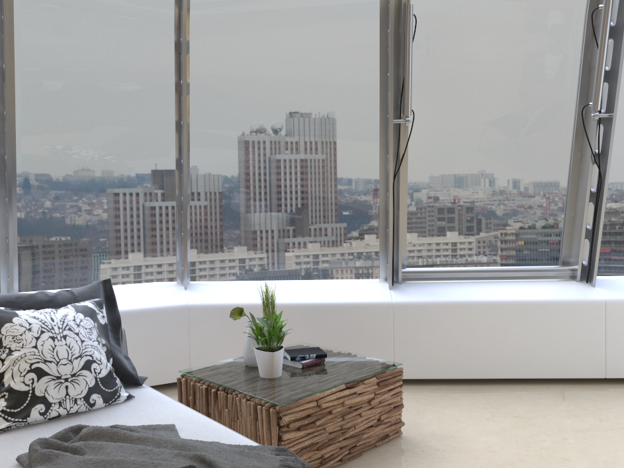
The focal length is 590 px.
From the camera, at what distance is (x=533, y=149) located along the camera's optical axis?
4472mm

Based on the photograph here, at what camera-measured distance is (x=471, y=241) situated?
4.73 meters

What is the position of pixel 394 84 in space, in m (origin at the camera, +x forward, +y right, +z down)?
(4.34, 0.61, -1.11)

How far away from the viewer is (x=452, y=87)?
4354 mm

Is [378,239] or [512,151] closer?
[512,151]

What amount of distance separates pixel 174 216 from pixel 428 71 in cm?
229

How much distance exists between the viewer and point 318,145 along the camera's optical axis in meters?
4.55

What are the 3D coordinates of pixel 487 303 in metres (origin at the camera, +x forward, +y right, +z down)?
(4.32, 1.29, 0.51)

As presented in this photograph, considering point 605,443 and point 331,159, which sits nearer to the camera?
point 605,443

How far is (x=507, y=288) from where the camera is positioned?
177 inches

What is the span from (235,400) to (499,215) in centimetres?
270

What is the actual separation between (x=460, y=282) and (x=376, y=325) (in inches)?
30.9

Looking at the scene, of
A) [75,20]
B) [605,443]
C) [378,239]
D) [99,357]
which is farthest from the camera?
[378,239]

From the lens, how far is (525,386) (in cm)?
430

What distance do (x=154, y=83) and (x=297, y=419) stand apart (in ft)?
9.02

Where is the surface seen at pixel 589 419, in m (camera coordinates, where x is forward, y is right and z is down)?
(3.63, 1.72, 1.14)

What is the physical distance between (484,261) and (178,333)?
8.16 feet

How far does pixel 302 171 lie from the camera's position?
4621 mm

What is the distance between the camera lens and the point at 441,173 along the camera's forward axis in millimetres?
4568

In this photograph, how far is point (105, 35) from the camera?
4.10 meters

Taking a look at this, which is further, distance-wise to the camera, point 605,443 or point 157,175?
point 157,175

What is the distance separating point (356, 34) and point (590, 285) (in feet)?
8.53

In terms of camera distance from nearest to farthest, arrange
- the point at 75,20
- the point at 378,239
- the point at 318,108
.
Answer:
1. the point at 75,20
2. the point at 318,108
3. the point at 378,239
